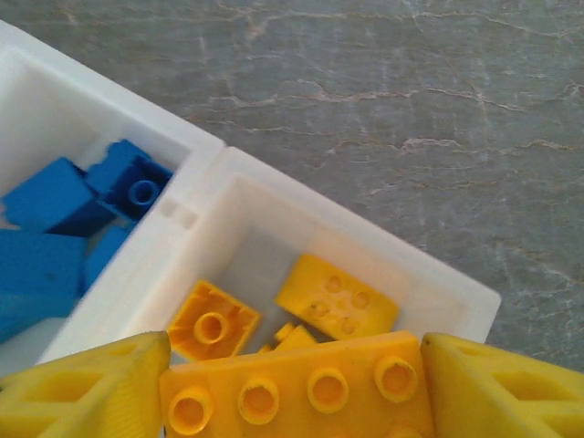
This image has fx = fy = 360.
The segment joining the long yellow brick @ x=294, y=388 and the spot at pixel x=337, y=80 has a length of 216 millimeters.
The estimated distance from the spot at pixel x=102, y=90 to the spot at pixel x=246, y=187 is 77 millimeters.
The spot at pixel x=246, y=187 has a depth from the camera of 145 millimeters.
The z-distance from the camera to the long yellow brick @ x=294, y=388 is 80 millimeters.
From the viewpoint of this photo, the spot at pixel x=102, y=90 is 153 millimeters away.
